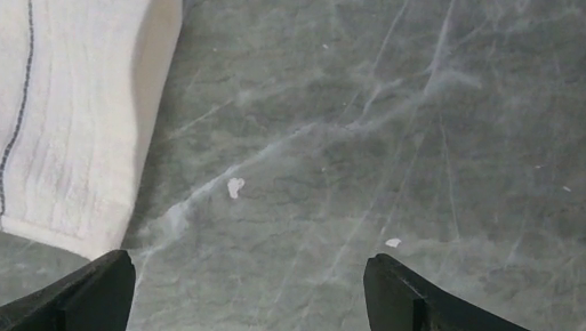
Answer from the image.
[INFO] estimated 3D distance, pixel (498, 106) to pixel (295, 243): 0.106 metres.
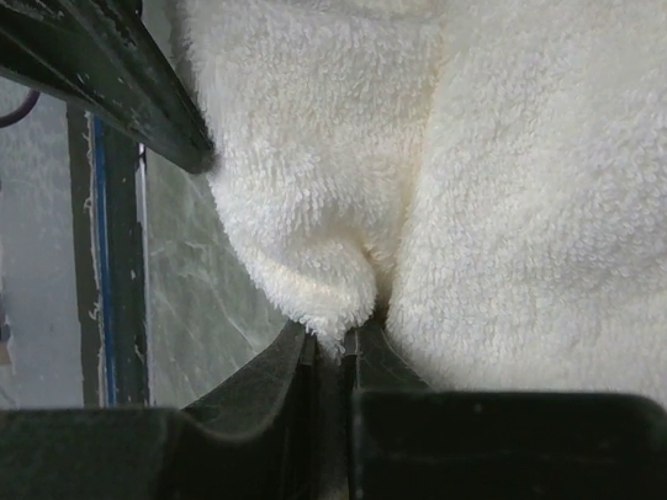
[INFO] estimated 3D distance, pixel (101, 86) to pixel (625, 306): 0.111 metres.
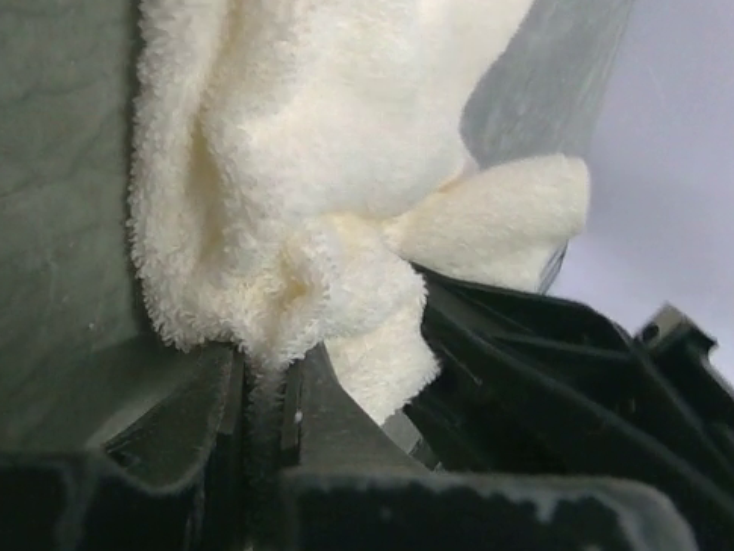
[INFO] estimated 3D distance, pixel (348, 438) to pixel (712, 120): 0.738 metres.
